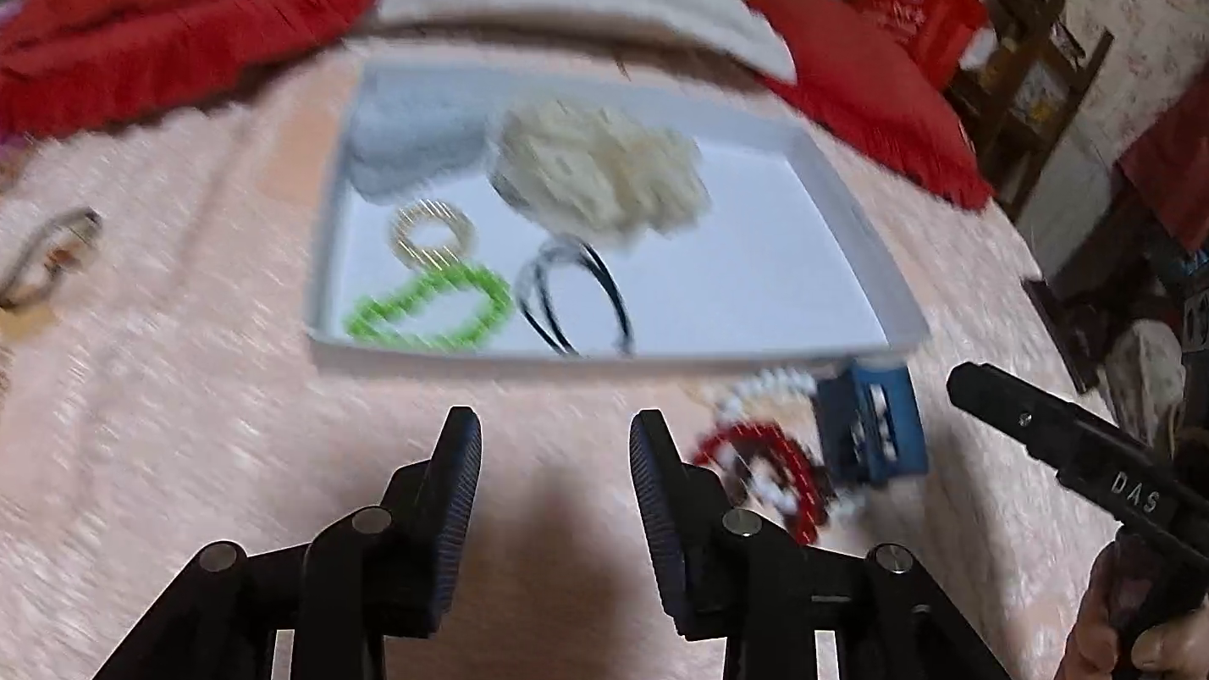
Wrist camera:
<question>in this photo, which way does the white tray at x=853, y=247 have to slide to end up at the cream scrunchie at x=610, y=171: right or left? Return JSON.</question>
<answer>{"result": "left"}</answer>
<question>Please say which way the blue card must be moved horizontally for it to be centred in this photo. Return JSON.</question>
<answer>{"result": "left"}</answer>
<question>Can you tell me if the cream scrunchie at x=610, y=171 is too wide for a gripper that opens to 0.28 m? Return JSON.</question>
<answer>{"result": false}</answer>
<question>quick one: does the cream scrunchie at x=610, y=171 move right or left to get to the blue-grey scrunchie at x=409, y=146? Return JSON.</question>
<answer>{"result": "left"}</answer>
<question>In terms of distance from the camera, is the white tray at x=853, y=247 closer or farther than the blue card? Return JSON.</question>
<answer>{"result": "farther"}</answer>
